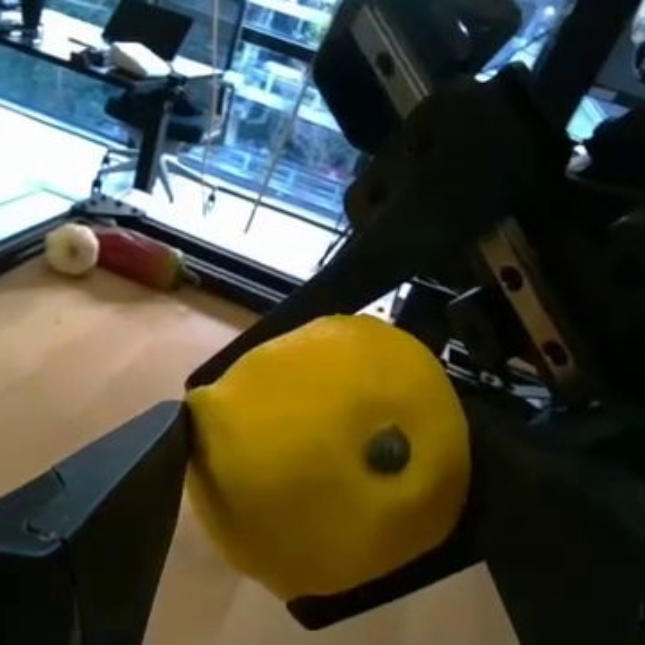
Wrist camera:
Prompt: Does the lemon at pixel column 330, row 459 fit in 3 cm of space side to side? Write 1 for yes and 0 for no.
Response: 0

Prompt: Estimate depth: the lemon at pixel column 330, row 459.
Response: 9.1 cm.

